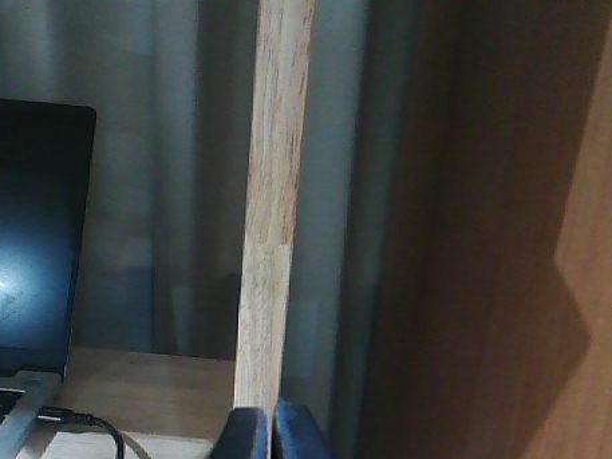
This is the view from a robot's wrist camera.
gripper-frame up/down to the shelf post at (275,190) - up 0.7 inches
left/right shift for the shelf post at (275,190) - right 0.2 inches
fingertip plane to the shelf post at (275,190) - 5.0 inches
